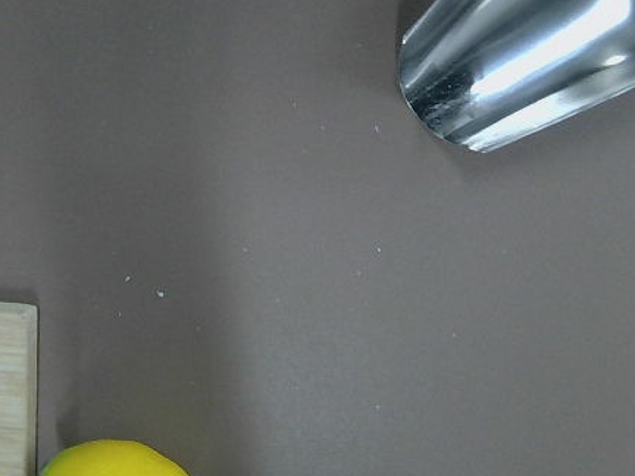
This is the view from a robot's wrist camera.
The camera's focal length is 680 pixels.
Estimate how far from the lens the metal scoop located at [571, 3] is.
12.4 inches.
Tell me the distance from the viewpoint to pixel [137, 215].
14.0 inches.
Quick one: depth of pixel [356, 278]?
14.3 inches.
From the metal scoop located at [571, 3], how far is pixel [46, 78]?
10.2 inches.
